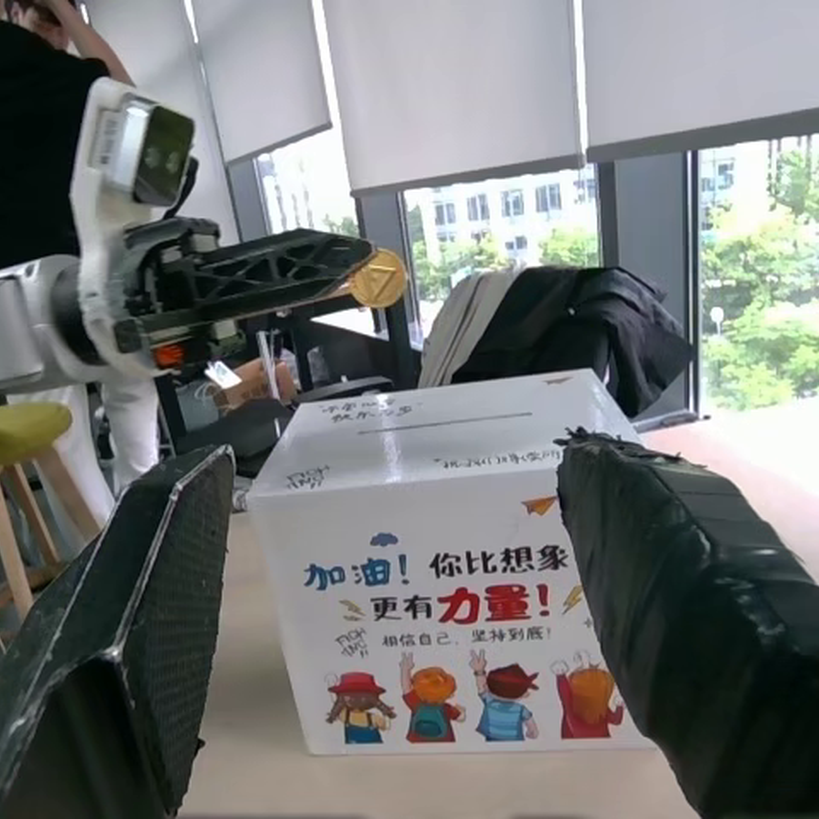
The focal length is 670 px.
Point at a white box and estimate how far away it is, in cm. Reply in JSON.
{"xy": [406, 516], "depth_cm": 28.4}
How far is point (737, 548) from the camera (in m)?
0.07
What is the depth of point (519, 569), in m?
0.28
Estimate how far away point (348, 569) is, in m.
0.30
